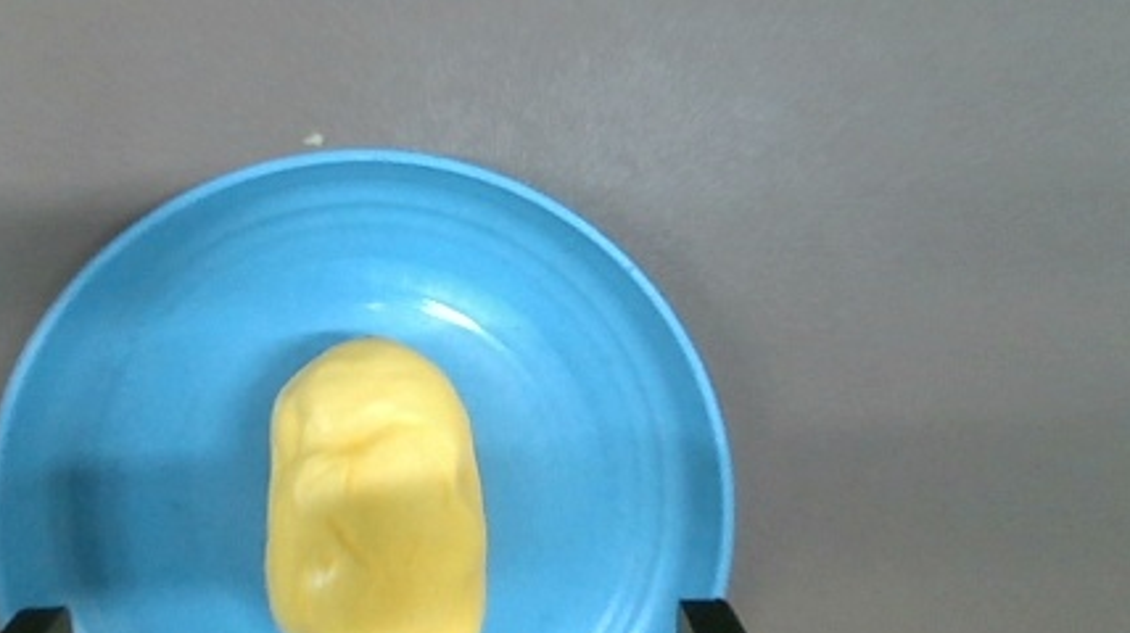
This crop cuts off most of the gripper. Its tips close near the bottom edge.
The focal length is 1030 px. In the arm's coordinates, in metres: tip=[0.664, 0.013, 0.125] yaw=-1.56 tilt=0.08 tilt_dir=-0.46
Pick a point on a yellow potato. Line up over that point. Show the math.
Yellow potato: at (376, 507)
Going straight down, the gripper lands at: (384, 501)
Error right in the picture ~ -0.001 m
Error up in the picture ~ -0.002 m
Picture right, in the arm's axes = (cos(yaw), sin(yaw)) = (cos(-1.56), sin(-1.56)) = (0.011, -1.000)
Picture up, in the arm's axes = (-sin(yaw), cos(yaw)) = (1.000, 0.011)
Move = error right * picture right + error up * picture up = -0.001 * (0.011, -1.000) + (-0.002) * (1.000, 0.011) = (-0.002, 0.001) m
Target = tip + move = (0.664, 0.013) + (-0.002, 0.001) = (0.662, 0.014) m
Distance to move = sqrt((-0.002)**2 + 0.001**2) = 0.002 m
Lined up before the move (within 0.02 m)? 0.002 < 0.02, so yes
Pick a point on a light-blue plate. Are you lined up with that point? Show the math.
Light-blue plate: at (125, 502)
Going straight down, the gripper lands at: (384, 501)
Error right in the picture ~ -0.070 m
Error up in the picture ~ -0.011 m
Picture right, in the arm's axes = (cos(yaw), sin(yaw)) = (cos(-1.56), sin(-1.56)) = (0.011, -1.000)
Picture up, in the arm's axes = (-sin(yaw), cos(yaw)) = (1.000, 0.011)
Move = error right * picture right + error up * picture up = -0.070 * (0.011, -1.000) + (-0.011) * (1.000, 0.011) = (-0.012, 0.070) m
Target = tip + move = (0.664, 0.013) + (-0.012, 0.070) = (0.652, 0.083) m
Distance to move = sqrt((-0.012)**2 + 0.070**2) = 0.071 m
Lined up (within 0.02 m)? 0.071 >= 0.02, so no
